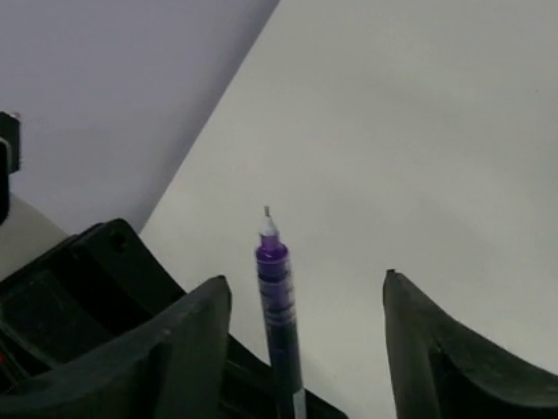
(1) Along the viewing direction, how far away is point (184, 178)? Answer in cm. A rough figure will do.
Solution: Approx. 65 cm.
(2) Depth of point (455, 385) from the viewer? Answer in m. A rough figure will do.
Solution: Approx. 0.07 m.
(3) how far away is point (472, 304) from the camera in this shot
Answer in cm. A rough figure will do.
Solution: Approx. 32 cm.
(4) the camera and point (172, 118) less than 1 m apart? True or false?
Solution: True.
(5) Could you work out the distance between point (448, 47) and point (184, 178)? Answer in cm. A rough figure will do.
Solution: Approx. 36 cm.
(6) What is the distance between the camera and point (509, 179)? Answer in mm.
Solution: Approx. 337 mm.
